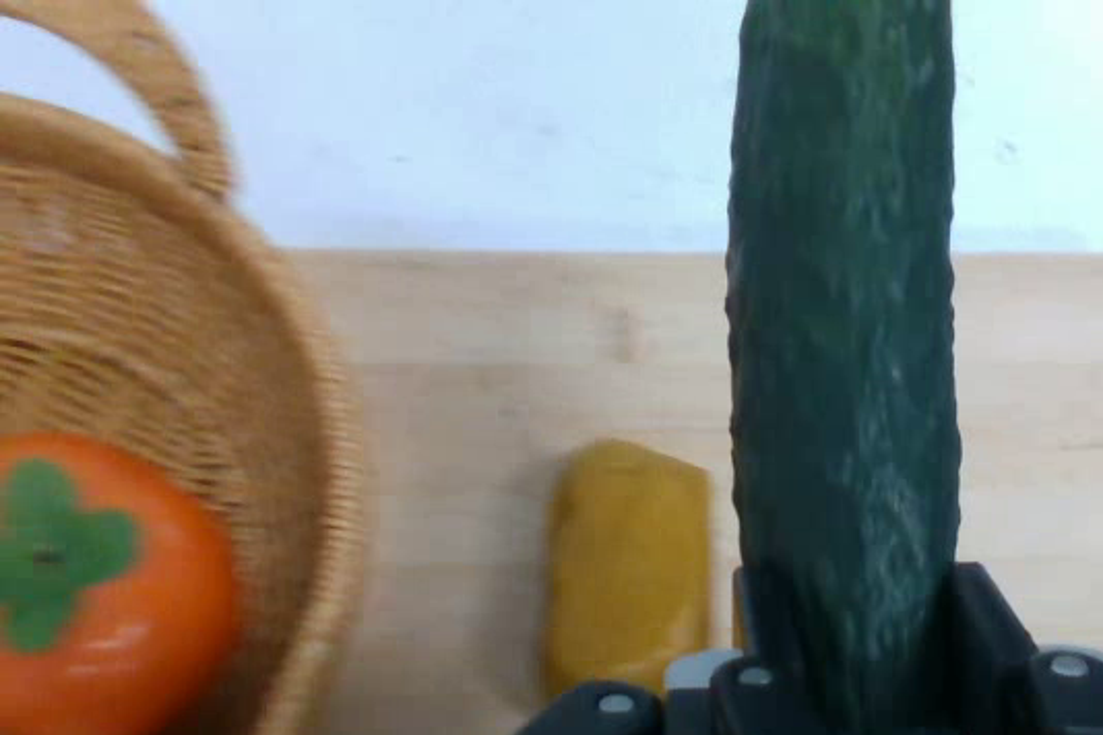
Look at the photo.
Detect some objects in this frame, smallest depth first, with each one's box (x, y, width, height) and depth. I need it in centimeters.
- green vegetable: [0, 458, 138, 194], 33.1 cm
- yellow potato: [543, 440, 168, 256], 37.1 cm

